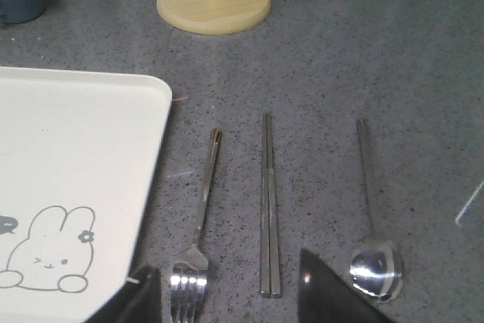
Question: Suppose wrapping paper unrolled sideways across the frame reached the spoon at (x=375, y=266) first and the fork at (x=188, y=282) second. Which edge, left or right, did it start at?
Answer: Right

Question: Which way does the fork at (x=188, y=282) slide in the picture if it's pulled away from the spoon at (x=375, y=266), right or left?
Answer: Left

